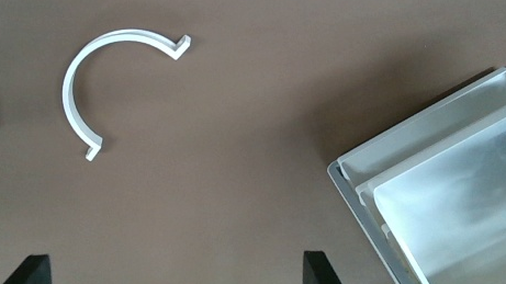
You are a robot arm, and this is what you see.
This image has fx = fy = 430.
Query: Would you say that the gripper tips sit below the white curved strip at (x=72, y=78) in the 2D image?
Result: Yes.
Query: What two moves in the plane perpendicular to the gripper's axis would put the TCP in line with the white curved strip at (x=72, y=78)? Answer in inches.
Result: 6in to the left, 2in up.
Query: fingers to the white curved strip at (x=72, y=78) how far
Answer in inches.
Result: About 15in.
